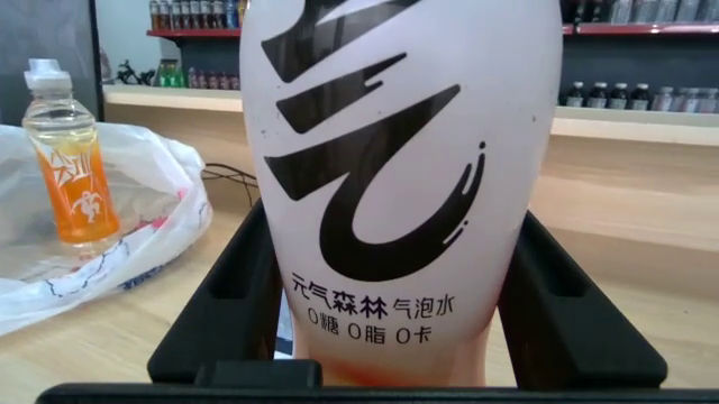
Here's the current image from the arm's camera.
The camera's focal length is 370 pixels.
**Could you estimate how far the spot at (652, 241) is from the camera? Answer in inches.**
About 19.4in

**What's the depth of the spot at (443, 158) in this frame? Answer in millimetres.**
About 65mm

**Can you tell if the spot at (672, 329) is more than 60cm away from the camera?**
No

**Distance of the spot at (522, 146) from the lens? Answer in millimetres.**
About 68mm

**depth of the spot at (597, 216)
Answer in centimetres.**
About 50.4cm

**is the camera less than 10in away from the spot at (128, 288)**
No

